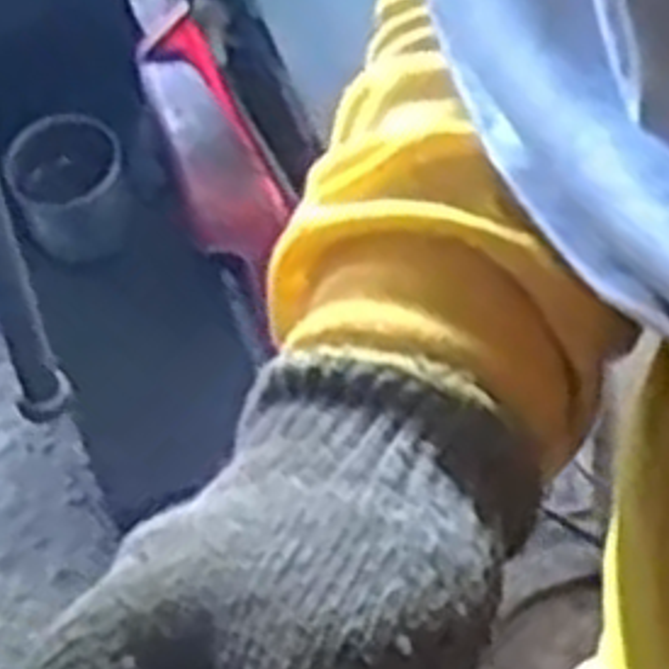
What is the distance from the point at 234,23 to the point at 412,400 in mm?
943

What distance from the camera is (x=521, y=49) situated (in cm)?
26.3

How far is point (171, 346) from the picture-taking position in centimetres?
143.6

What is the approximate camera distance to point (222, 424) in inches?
59.45

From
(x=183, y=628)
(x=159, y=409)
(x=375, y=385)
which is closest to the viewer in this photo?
(x=183, y=628)

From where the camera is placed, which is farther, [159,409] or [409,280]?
[159,409]

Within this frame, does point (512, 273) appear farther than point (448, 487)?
Yes

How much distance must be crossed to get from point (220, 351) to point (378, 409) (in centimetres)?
119.4

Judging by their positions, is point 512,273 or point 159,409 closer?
point 512,273

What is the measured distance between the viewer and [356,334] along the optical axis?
326 millimetres

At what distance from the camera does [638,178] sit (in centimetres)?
23.7

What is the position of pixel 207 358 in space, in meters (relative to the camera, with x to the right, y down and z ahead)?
(-0.114, 0.022, 1.489)

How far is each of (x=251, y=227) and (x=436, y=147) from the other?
0.960 meters

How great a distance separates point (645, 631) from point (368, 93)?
0.447 ft

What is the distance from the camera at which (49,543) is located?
1.423 metres

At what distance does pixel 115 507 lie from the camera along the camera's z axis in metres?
1.414

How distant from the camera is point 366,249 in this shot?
0.339 meters

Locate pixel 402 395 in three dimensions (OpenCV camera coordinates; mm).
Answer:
(13, 12, 316)

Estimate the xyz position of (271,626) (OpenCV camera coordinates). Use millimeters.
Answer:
(-11, 48, 271)

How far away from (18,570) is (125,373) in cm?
19.6

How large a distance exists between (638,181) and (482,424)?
93 mm

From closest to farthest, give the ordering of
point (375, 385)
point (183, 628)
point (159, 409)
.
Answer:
point (183, 628) < point (375, 385) < point (159, 409)

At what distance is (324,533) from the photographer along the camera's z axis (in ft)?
0.935
